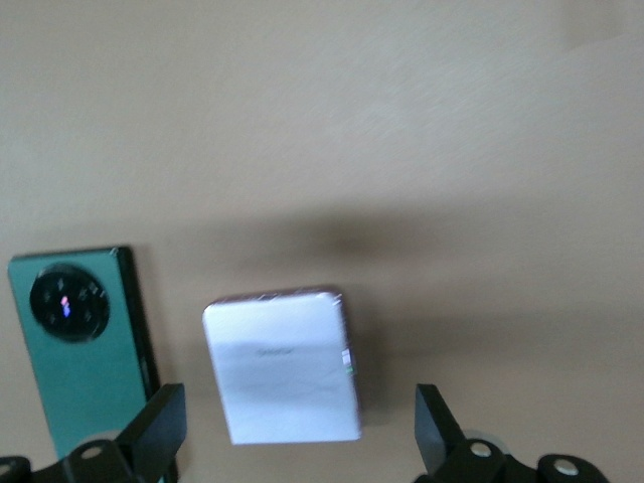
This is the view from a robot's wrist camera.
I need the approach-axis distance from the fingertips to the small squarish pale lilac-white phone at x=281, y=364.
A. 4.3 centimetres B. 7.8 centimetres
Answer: A. 4.3 centimetres
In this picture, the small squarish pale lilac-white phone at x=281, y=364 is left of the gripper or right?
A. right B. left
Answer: B. left
